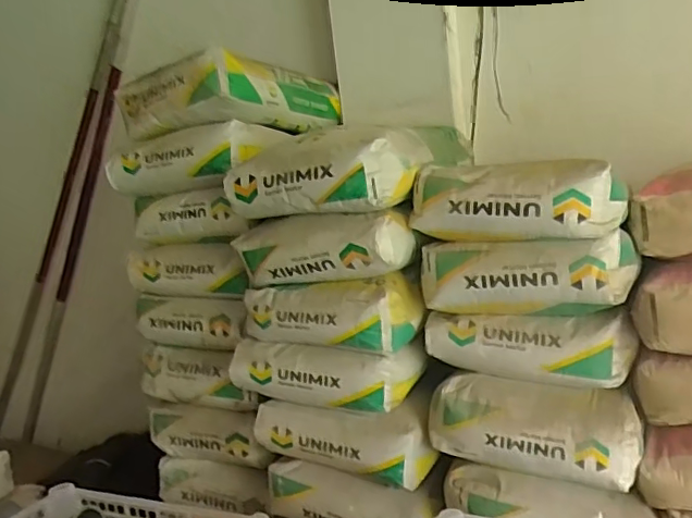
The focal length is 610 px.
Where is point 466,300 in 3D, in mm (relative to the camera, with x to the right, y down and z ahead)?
(211, 74, 1066)

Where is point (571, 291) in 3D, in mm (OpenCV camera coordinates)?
(369, 52, 992)

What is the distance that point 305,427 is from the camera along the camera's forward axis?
1194 mm

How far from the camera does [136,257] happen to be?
1456mm

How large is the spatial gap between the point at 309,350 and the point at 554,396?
1.485 feet

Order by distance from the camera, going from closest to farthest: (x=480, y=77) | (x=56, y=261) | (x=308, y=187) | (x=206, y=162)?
(x=308, y=187)
(x=206, y=162)
(x=480, y=77)
(x=56, y=261)

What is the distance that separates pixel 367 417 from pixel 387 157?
0.49 meters

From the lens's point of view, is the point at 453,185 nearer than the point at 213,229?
Yes

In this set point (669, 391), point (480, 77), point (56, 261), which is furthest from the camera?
point (56, 261)

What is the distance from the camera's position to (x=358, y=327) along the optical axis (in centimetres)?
110.8

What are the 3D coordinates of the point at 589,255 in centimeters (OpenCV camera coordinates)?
(39.0, -0.6, 97.3)

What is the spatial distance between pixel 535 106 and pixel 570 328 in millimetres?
706

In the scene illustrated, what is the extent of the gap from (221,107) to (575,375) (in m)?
0.90

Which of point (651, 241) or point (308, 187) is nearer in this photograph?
point (651, 241)

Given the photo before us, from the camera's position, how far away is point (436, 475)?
1177mm

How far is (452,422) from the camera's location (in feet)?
3.47

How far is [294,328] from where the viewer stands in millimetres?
1174

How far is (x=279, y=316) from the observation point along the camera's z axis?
1183 mm

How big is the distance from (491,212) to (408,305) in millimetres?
240

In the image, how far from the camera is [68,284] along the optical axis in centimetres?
245.3

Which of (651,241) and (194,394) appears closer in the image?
(651,241)

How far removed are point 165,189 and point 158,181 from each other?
1.20 inches

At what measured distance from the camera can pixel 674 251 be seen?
96.2 centimetres
